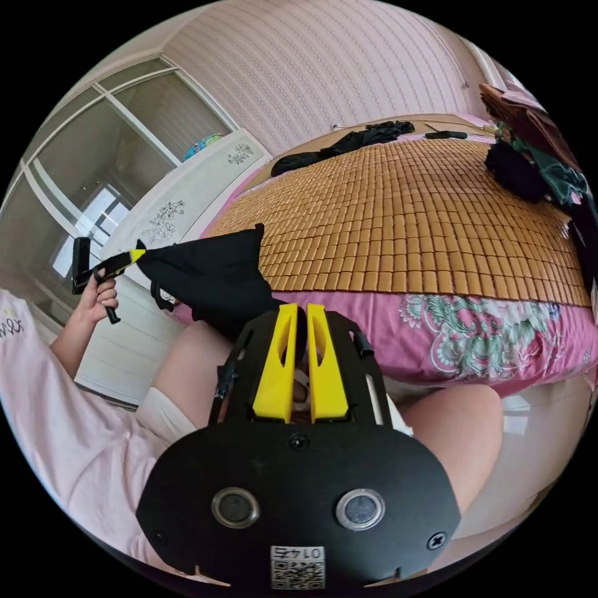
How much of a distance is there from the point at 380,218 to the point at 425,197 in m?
0.12

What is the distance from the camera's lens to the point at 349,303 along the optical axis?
0.866ft

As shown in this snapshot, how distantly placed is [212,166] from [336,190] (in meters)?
1.25

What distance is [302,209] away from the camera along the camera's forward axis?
1.644 ft

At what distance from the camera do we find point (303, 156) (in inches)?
31.84

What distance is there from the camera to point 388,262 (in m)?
0.26

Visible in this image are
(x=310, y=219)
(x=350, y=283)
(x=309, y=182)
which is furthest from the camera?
(x=309, y=182)

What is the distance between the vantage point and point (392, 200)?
1.083 feet

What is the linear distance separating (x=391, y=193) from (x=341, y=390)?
0.47 meters

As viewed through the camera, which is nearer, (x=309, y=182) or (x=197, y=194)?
(x=309, y=182)

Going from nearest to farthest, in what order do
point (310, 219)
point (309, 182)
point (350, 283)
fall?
point (350, 283)
point (310, 219)
point (309, 182)

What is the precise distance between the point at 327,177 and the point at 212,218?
951 millimetres

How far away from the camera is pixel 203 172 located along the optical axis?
0.98 m

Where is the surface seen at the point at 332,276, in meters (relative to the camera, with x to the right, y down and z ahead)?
(0.057, -0.052, 0.304)

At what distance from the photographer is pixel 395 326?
21.5cm

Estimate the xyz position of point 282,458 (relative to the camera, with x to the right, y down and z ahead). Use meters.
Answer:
(-0.005, 0.044, 0.039)

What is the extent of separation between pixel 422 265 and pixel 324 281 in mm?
166

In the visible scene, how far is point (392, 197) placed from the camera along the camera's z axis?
33.5cm

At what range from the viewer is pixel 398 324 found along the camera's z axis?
0.21 metres

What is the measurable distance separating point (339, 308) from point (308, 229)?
0.836ft

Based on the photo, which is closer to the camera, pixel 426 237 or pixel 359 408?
pixel 359 408

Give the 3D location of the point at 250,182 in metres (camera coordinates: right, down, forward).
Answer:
(-0.412, -1.008, 1.193)

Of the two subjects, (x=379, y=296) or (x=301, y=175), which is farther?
(x=301, y=175)
